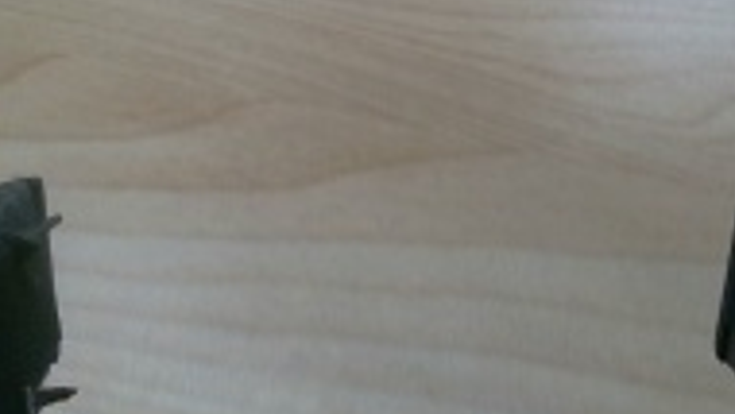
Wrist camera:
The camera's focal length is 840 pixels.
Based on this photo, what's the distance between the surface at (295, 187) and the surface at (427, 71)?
About 0.040m.

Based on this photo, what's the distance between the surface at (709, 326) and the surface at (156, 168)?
About 0.110m.

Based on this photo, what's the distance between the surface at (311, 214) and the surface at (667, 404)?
About 0.072m.

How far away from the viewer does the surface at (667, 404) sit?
About 0.141m.

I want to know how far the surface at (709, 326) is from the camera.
About 0.148m.

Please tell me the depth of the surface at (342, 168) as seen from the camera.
About 0.172m.

